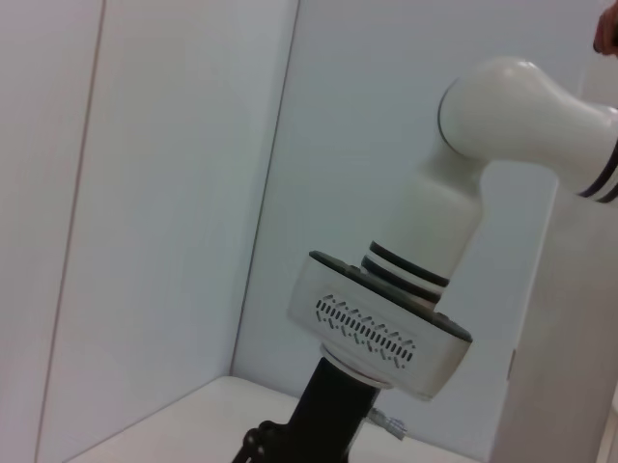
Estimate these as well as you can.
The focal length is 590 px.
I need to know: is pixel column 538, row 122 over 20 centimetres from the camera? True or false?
true
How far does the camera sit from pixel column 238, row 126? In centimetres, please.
76.5 centimetres
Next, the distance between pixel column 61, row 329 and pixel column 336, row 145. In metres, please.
0.452 metres
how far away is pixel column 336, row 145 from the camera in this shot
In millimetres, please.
838 millimetres
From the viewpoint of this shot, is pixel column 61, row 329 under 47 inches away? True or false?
true
